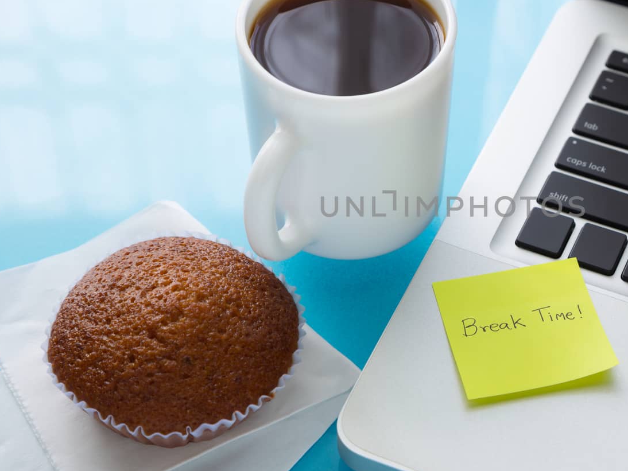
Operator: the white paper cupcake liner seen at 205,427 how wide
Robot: Roughly 3.2 in
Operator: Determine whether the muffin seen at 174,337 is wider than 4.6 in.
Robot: No
